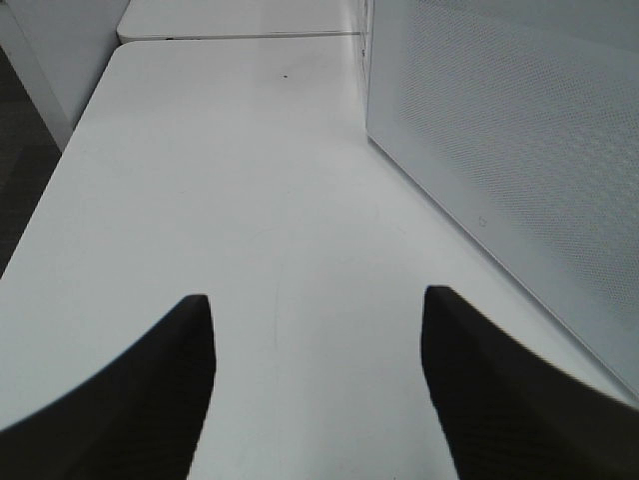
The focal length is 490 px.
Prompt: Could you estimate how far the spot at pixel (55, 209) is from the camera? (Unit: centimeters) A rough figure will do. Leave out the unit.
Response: 48

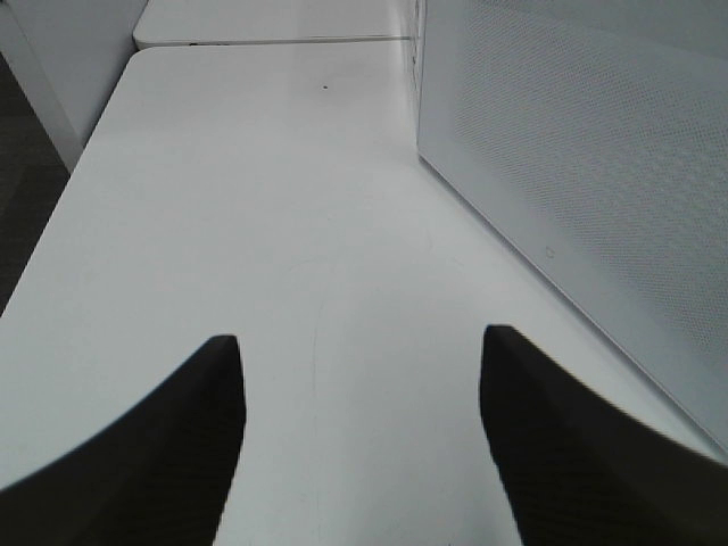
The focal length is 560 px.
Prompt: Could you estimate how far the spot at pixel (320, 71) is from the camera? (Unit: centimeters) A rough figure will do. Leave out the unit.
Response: 65

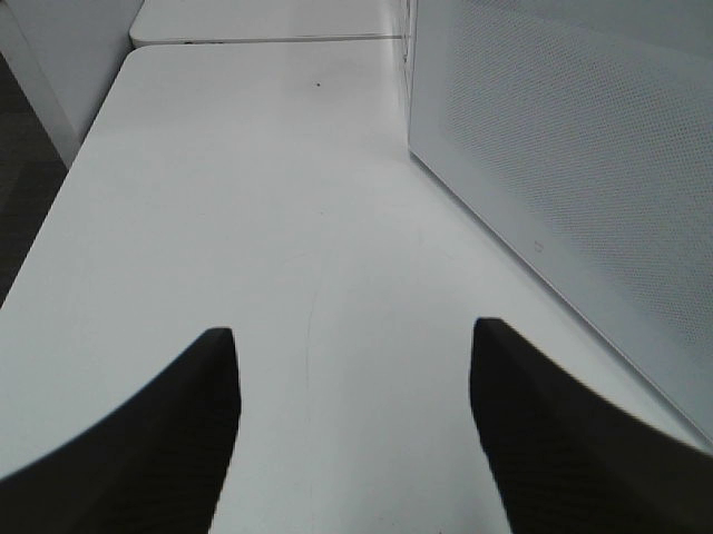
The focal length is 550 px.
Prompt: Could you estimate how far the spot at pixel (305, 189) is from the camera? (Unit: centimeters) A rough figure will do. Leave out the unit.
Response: 51

